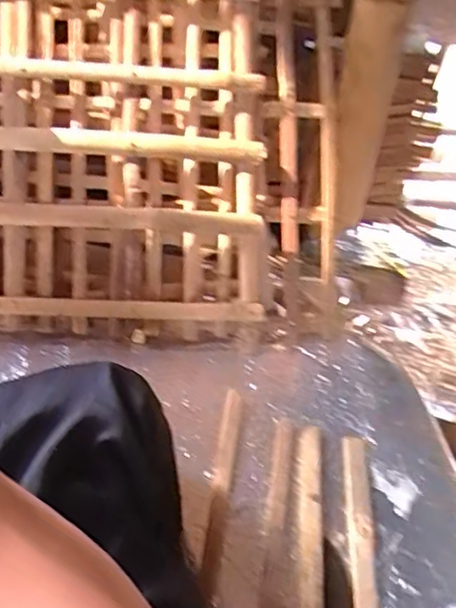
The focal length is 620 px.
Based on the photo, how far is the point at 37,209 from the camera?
0.81 metres

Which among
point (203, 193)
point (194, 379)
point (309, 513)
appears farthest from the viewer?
point (203, 193)

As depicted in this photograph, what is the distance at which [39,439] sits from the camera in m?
0.48

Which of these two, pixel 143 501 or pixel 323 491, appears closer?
pixel 143 501

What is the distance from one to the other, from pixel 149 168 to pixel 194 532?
48.6 centimetres

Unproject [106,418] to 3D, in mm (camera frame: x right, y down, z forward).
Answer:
(-101, 95, 509)

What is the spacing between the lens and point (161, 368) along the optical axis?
2.644 ft

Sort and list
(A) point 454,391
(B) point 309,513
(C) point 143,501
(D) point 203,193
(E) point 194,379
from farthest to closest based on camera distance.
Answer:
(A) point 454,391, (D) point 203,193, (E) point 194,379, (B) point 309,513, (C) point 143,501

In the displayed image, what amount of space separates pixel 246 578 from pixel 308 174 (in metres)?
0.61

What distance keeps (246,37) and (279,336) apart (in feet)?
1.32

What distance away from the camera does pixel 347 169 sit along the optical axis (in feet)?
3.20

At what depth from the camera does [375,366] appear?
84.5cm

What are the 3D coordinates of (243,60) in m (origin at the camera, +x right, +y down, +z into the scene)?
(0.019, -0.316, 0.832)

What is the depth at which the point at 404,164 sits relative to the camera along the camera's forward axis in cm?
106.5

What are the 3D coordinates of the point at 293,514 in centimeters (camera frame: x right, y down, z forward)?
(6.8, 21.9, 64.5)

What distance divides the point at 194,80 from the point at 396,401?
0.49 metres

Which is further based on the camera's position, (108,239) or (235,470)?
(108,239)

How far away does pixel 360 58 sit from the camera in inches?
38.11

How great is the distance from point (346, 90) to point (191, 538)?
62.8cm

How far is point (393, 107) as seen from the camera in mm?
1068

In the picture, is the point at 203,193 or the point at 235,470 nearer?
the point at 235,470

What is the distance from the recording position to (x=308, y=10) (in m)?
0.88

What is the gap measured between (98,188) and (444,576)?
0.62 metres
